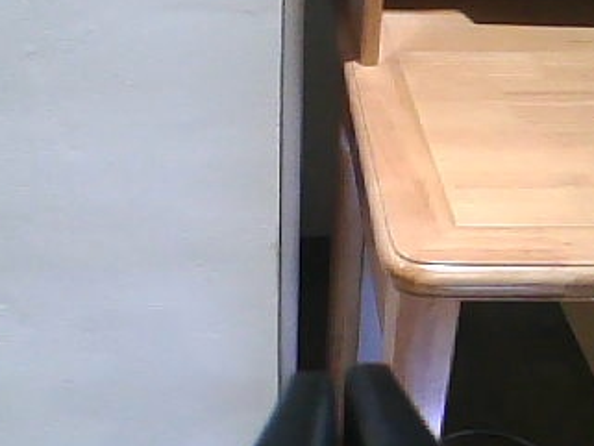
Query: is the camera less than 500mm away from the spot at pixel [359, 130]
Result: no
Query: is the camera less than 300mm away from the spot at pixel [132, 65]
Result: no
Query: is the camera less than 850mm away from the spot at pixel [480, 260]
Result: yes
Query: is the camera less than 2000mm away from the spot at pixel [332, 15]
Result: yes
